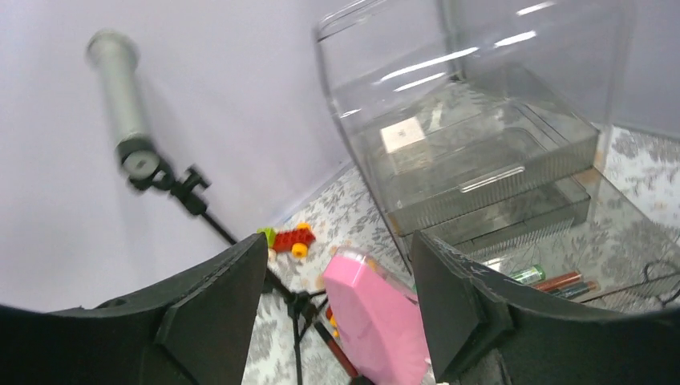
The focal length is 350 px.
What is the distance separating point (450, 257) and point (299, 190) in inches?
24.35

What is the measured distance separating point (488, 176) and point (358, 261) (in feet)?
0.578

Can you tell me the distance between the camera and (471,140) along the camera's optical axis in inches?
13.42

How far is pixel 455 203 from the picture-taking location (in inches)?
15.57

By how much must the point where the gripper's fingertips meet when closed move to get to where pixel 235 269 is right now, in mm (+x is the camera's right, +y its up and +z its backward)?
(-31, -4, 41)

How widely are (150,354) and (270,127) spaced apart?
58.4cm

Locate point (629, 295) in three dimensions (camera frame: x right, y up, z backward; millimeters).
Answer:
(328, -113, -388)

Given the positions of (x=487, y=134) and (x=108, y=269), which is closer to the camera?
(x=487, y=134)

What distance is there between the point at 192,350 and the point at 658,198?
0.583m

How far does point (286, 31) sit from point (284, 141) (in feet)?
0.616

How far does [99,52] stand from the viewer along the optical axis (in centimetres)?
36.6

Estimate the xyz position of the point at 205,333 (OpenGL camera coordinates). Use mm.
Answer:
(-34, -34, -86)

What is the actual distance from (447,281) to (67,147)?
0.549 m

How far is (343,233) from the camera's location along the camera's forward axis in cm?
61.9

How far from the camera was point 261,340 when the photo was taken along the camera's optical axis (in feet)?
1.757

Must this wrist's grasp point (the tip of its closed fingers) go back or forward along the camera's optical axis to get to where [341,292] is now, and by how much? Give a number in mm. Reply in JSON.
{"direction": "forward", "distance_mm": 172}

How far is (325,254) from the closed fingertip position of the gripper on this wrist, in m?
0.459

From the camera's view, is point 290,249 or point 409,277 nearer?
point 409,277

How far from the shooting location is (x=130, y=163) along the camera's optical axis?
27.3 cm

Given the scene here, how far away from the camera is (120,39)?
15.10 inches

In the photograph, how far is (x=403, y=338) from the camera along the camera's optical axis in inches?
14.36

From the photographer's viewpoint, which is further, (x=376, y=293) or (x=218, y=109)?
(x=218, y=109)

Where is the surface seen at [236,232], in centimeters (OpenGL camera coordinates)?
(-20.3, -7.0, -66.8)

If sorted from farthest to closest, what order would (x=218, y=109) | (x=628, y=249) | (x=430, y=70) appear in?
(x=218, y=109) > (x=628, y=249) > (x=430, y=70)

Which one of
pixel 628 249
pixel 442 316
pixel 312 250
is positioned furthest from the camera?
pixel 312 250

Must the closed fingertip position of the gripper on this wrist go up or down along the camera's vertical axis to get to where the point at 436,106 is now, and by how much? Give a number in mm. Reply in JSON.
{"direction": "up", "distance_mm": 101}

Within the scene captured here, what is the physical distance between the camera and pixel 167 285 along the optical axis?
8.7 cm
